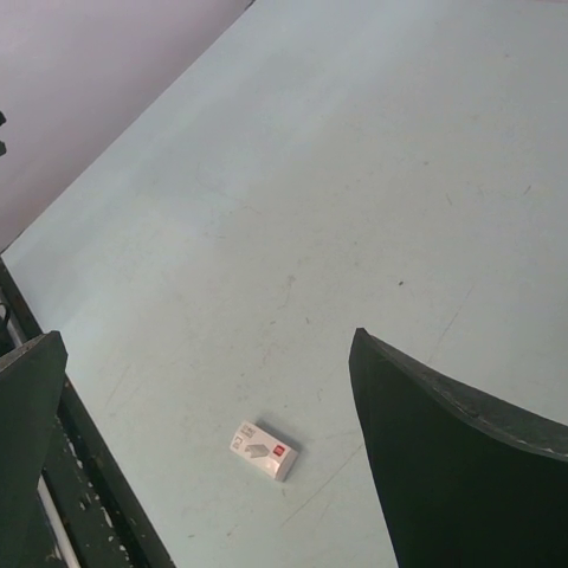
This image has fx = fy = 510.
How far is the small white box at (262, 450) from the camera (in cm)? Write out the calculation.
Real size ≈ 5.7 cm
Endpoints: (236, 434), (290, 467)
Size in the image = sqrt((290 - 236)^2 + (467 - 434)^2) = 63 px
Depth = focal length * real size / size in the image = 510 * 5.7 / 63 = 46.1 cm
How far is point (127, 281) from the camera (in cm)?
67.9
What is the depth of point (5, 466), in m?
0.103
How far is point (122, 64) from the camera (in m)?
0.919
